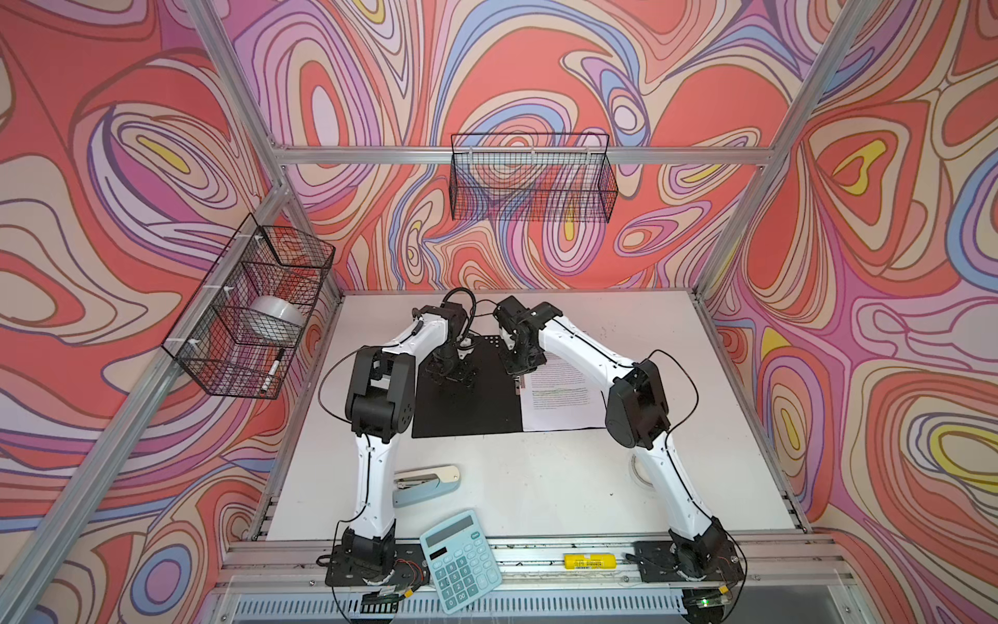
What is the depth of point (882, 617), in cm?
68.3
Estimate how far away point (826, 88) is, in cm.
80.4
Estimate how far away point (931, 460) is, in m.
0.60
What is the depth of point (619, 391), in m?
0.58
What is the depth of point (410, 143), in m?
0.92
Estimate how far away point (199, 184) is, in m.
0.71
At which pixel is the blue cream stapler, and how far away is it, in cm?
(416, 486), 81.9 cm
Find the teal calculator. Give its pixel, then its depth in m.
(463, 568), 0.723 m
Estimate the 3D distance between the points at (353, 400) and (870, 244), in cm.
94.8
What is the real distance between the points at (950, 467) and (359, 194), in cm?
127.6
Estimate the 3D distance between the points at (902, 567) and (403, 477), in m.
0.91
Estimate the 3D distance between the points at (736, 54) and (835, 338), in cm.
62.0
